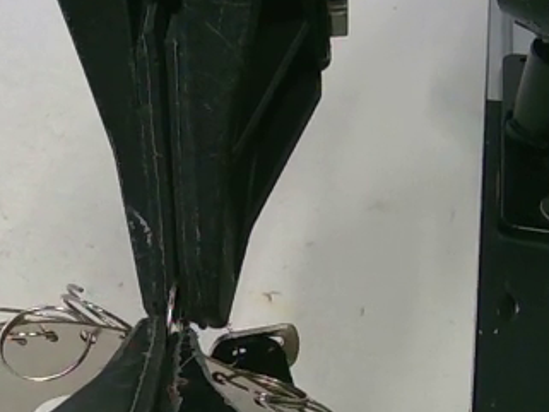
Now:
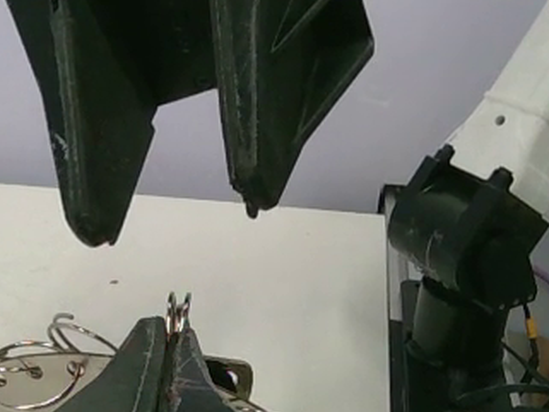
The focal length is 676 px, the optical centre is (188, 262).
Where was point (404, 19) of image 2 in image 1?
out of view
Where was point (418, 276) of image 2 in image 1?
[526, 48]
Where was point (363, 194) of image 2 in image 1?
out of view
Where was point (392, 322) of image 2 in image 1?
[489, 102]
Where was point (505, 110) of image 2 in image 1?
out of view
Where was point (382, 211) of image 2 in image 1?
out of view
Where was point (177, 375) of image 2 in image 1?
on the gripper
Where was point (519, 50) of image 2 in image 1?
out of view
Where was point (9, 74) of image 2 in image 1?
out of view
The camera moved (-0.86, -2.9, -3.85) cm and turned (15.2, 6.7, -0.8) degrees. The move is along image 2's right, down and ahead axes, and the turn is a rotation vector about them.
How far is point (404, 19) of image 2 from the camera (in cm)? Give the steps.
In image 1: out of view, so can't triangulate
Depth by eye ~ 68.0 cm
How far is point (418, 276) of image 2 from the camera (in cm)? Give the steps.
In image 1: (526, 48)
Lens distortion: small
With the camera's turn undone = (526, 48) rotated by (-15.2, -6.7, 0.8) degrees = (421, 243)
Parallax in y = 243 - 276 = -33 px
Pixels from centre = 243 - 262 = -19 px
Depth = (focal length * move down - pixels from centre * move ahead) / parallax = (676 * (-2.9) - (-19) * (-3.85)) / (-33) = (-1960.4 - 73.15) / (-33) = -2033.55 / (-33) = 61.6 cm
